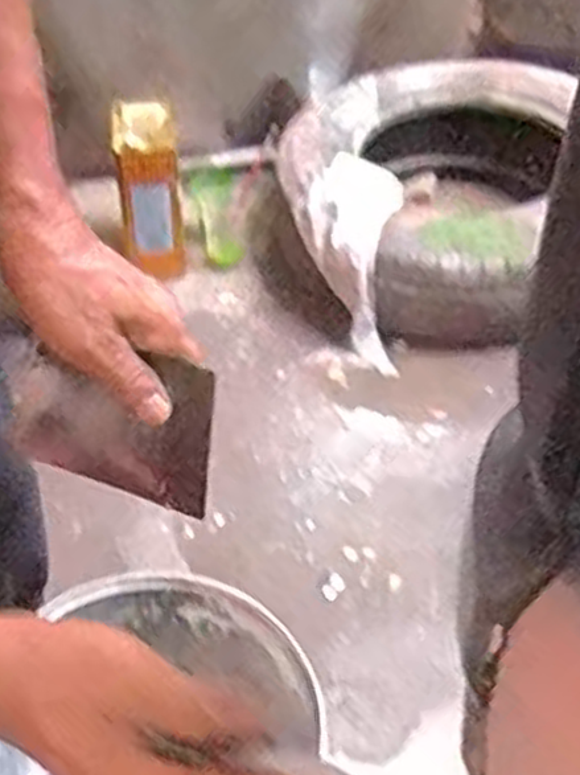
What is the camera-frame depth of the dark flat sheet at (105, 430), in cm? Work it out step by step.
Edge pixels: (15, 431), (212, 431)
Physical size across the view ≈ 11.0 cm
Size in pixels = 212 − 15 = 197 px
Focal length ≈ 960 px
Distance from the camera = focal length × physical size ÷ size in pixels = 960 × 11.0 ÷ 197 = 53.6 cm
